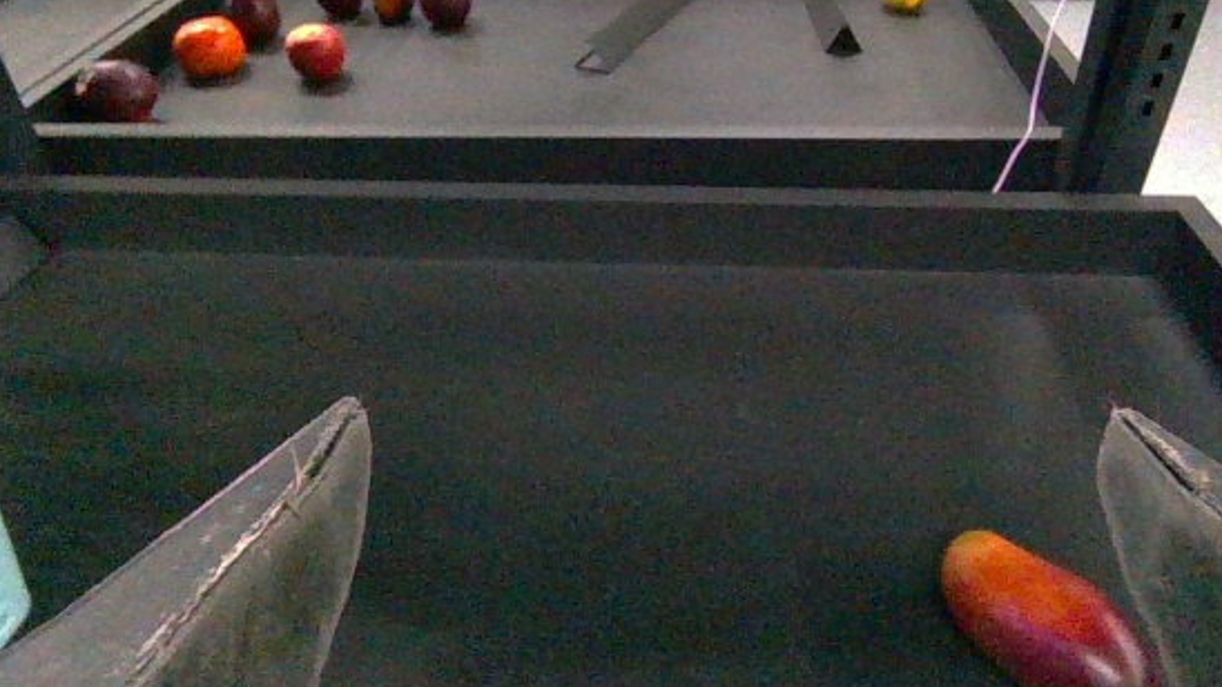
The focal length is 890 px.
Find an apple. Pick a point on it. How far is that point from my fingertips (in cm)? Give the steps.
Where the fingertips would meet: pixel (730, 437), depth ≈ 10.0 cm
Apple: pixel (317, 54), depth ≈ 115.3 cm
Forward = object depth - fingertip depth = 115.3 - 10.0 = 105.3 cm
Right of the fingertips ≈ -45.5 cm
Down from the fingertips ≈ -26.2 cm
Straight-line distance = √(forward² + right² + down²) = √(105.3² + (-45.5)² + (-26.2)²) = 117.7 cm
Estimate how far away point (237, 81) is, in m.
1.182
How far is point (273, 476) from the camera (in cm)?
8.1
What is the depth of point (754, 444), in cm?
63.7
